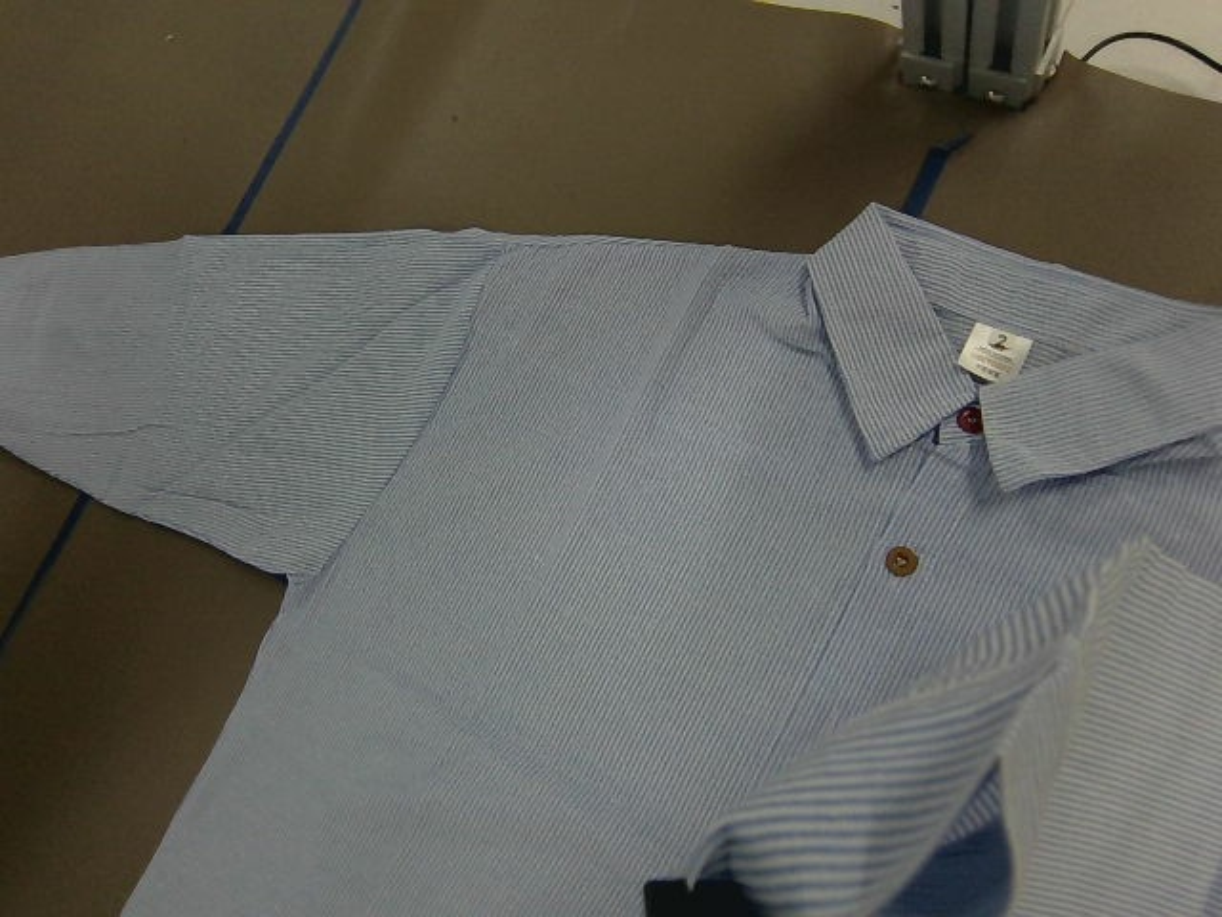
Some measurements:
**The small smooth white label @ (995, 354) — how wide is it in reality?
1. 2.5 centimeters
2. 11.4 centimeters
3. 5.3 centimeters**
1. 2.5 centimeters

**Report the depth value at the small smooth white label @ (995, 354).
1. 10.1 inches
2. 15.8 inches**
2. 15.8 inches

